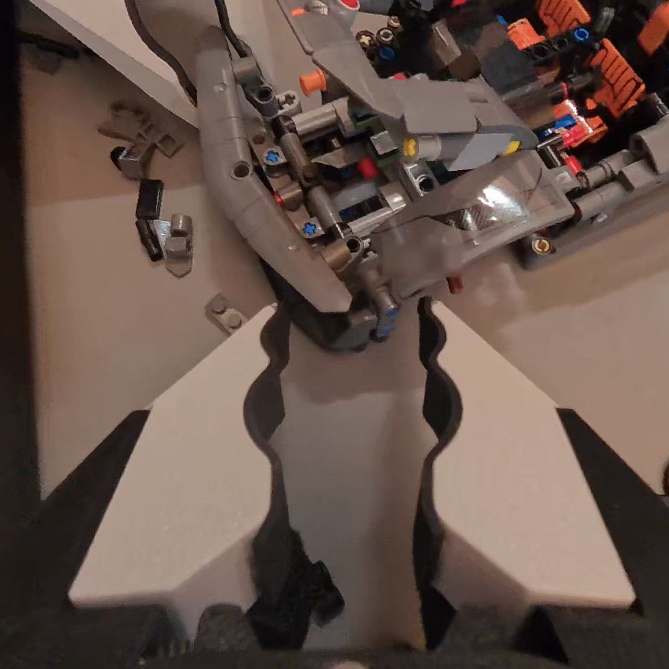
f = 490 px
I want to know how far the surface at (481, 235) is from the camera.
Around 13.9 cm.
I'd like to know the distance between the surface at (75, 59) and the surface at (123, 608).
Best guess: 23.1 cm.
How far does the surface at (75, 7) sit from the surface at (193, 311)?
Roughly 9.9 cm in a straight line.
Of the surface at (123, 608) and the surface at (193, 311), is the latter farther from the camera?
yes
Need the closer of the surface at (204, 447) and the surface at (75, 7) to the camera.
That's the surface at (204, 447).
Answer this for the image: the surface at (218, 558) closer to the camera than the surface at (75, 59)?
yes
